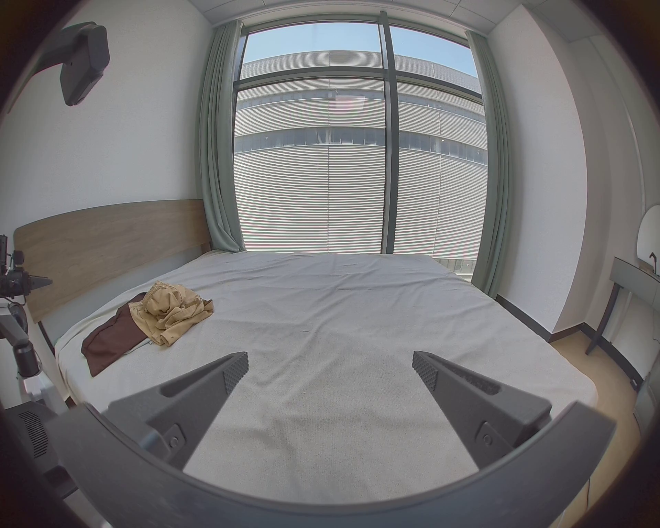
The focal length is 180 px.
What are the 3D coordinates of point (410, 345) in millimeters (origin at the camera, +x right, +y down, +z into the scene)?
(228, 230, 448)

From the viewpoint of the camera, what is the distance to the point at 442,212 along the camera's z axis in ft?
4.41

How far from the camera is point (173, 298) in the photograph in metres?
0.48

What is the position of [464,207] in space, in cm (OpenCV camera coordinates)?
(120.7, -50.4, 130.6)

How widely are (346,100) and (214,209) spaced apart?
1484 mm

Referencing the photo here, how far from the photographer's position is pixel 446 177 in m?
1.26

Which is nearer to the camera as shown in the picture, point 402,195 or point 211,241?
point 402,195

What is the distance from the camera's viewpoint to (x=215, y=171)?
3.999 feet

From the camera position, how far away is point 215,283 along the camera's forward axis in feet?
2.69

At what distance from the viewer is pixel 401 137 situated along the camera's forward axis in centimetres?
120.2

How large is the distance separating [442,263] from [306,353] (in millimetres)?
1527

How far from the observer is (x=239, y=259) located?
4.008 feet

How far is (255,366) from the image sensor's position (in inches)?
15.13

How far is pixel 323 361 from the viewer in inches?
16.10

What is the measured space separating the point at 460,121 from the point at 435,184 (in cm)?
71.4

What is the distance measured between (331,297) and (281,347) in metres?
0.32

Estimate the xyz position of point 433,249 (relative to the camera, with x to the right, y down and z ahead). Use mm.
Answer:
(925, -125, 1439)

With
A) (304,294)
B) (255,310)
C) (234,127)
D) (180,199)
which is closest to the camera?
(255,310)

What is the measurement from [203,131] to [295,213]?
1115 millimetres

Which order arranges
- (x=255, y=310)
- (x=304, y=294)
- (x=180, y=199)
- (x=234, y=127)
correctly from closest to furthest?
1. (x=255, y=310)
2. (x=304, y=294)
3. (x=180, y=199)
4. (x=234, y=127)

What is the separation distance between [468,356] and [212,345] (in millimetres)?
723

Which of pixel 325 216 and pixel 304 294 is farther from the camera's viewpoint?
pixel 325 216

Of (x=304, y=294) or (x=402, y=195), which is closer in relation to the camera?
(x=304, y=294)
